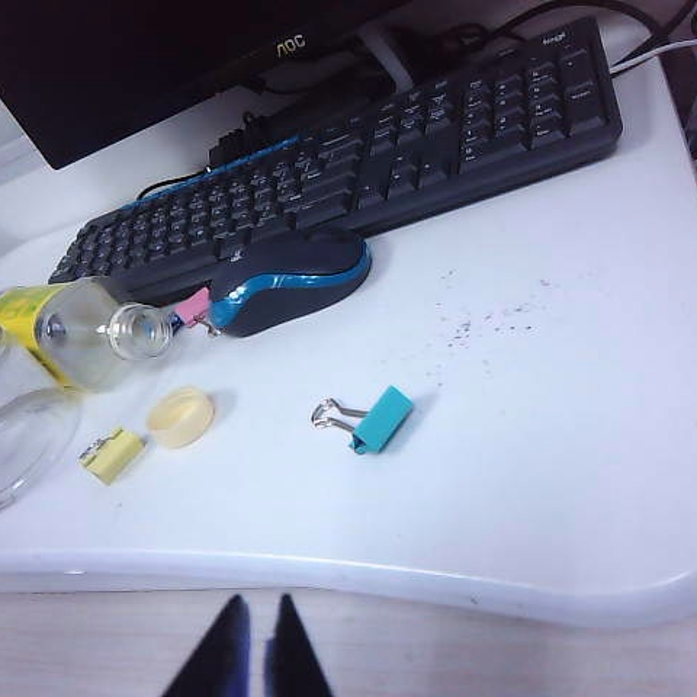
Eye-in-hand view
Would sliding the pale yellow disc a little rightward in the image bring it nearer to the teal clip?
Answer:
Yes
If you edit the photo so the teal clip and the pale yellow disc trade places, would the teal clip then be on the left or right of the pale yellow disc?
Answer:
Left
